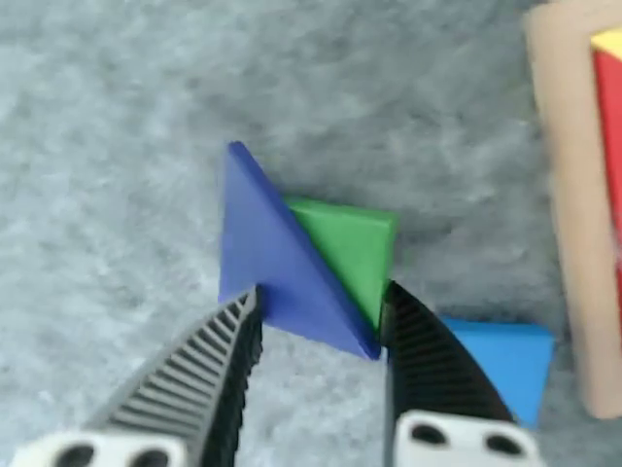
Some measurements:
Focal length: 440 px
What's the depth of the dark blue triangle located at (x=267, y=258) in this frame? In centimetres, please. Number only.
12.8
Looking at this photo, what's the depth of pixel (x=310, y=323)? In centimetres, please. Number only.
12.5
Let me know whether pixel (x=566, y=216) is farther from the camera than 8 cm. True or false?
true
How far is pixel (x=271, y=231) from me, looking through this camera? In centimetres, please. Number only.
12.4
